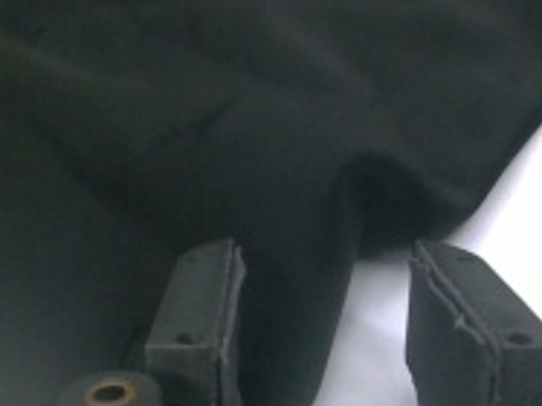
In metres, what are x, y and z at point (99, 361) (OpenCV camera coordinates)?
(-0.030, 0.028, 0.110)

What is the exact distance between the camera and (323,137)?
13.4 cm

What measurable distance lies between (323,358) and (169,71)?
0.287 ft

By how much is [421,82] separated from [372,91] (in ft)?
0.04

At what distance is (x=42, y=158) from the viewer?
143 mm

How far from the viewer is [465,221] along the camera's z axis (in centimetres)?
13.1

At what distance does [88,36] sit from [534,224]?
0.399ft

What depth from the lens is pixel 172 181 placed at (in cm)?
13.3

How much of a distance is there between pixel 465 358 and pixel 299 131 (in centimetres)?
7.2

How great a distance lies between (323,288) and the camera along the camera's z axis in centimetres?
11.2

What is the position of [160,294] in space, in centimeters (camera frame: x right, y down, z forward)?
(-2.1, 1.7, 11.8)

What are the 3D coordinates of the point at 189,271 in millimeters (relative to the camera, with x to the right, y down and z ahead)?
(-11, 10, 89)

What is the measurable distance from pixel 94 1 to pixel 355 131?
8.8 cm

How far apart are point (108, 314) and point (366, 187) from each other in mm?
57

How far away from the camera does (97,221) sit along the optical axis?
130mm

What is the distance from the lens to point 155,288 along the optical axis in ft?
0.39

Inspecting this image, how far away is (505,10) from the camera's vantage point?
0.17 metres

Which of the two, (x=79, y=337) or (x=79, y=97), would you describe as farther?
(x=79, y=97)

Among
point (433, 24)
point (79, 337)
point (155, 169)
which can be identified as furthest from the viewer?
point (433, 24)

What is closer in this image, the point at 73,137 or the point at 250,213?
the point at 250,213

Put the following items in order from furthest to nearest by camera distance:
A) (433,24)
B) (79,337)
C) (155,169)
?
(433,24)
(155,169)
(79,337)

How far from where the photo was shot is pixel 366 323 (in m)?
0.13
